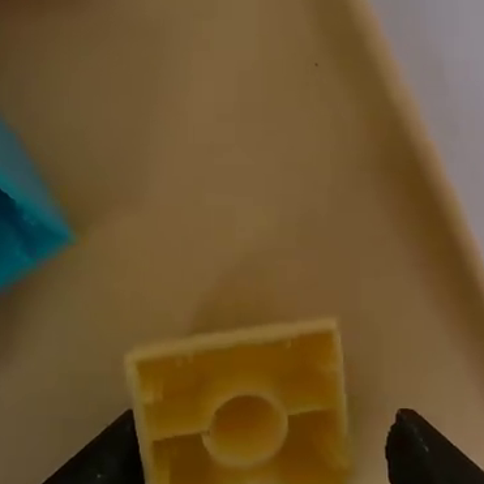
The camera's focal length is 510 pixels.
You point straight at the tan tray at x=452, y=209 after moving 4 centimetres right and 4 centimetres up.
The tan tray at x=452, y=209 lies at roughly 10 centimetres from the camera.
